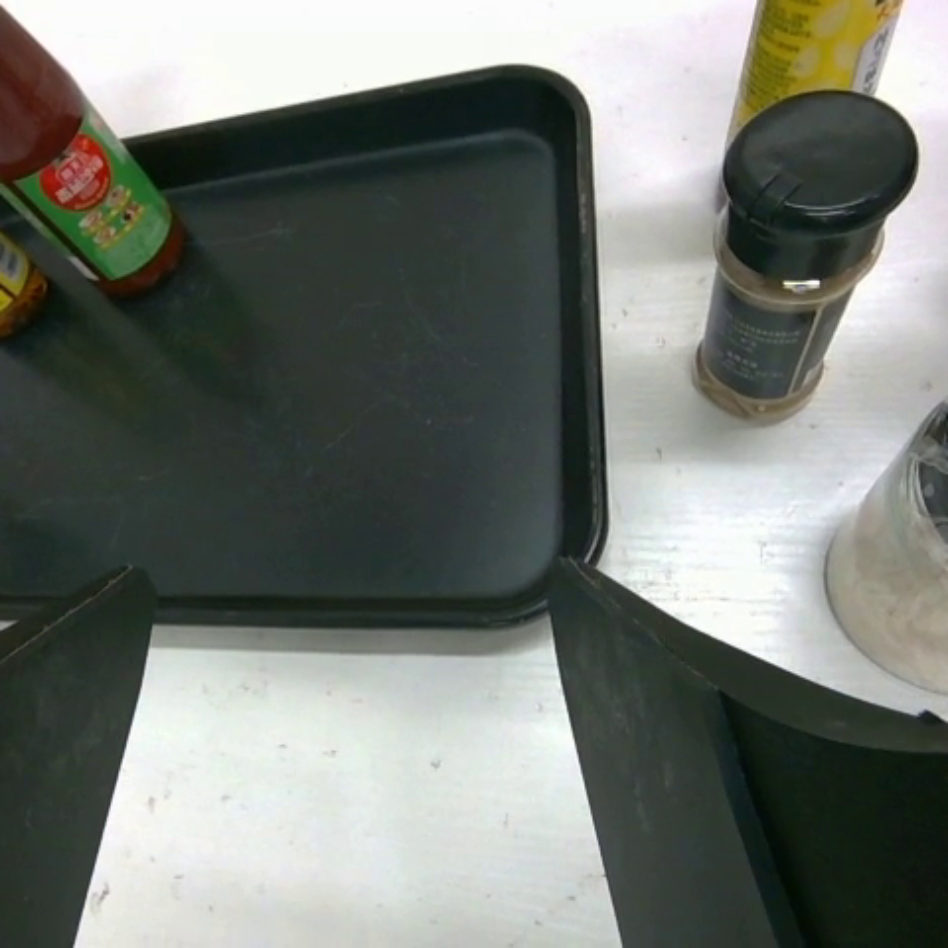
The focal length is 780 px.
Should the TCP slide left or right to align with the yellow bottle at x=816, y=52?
Right

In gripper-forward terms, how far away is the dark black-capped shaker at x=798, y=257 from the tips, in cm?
~8.2cm

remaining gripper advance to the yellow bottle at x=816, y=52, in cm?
~15.3cm

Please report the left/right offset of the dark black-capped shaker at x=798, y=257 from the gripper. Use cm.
Right by 11.0cm

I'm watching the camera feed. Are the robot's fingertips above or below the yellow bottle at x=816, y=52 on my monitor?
Below

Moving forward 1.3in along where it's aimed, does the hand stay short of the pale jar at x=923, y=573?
No

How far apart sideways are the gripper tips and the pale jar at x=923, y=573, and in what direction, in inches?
Right by 5.1in

